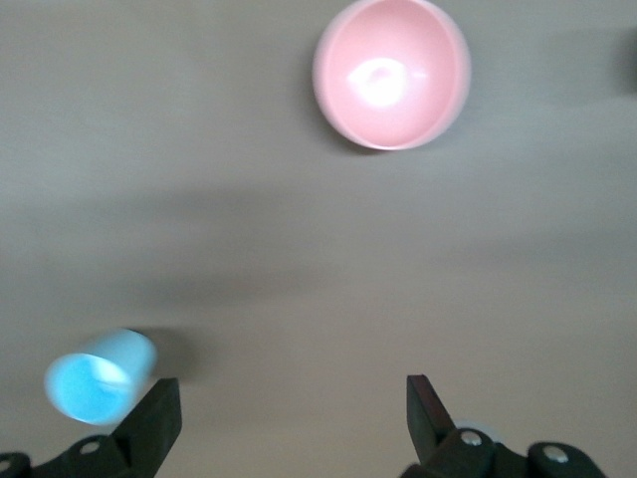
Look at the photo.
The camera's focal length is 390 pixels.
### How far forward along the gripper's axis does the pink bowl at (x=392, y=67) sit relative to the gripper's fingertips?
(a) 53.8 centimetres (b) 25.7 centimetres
(b)

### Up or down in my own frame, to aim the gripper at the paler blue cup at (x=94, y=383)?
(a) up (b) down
(b)

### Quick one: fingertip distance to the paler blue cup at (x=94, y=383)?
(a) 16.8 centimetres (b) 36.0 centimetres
(b)

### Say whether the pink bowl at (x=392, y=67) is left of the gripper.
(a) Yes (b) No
(b)

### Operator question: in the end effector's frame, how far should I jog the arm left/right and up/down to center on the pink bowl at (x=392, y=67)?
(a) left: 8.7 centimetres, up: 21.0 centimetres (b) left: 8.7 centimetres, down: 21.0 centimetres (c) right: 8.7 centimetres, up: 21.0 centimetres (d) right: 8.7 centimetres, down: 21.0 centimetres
(c)

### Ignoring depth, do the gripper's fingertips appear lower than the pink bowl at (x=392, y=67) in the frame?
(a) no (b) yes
(b)

